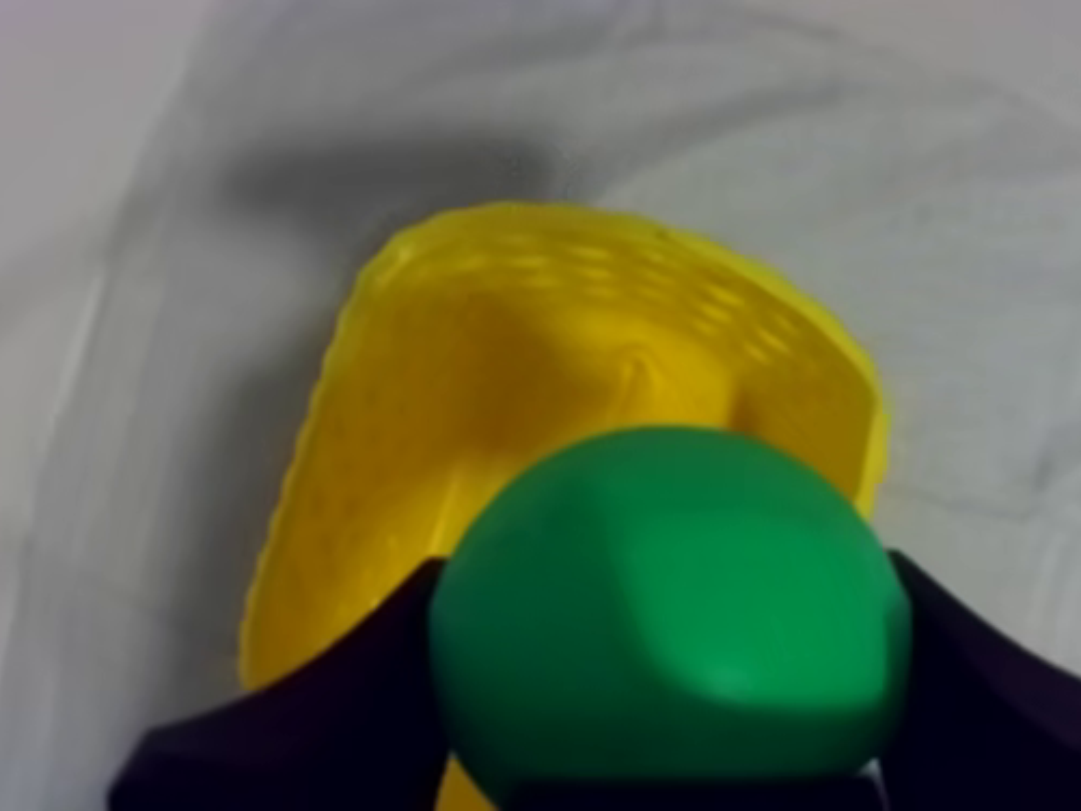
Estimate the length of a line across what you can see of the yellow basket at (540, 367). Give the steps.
Actual size: about 19.3 cm
Edge pixels: (290, 467), (830, 314)
Apparent size = sqrt((830 - 290)^2 + (467 - 314)^2) = 561 px
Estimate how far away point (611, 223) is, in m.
0.281
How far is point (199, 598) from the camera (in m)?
0.381
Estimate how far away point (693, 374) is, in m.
0.382
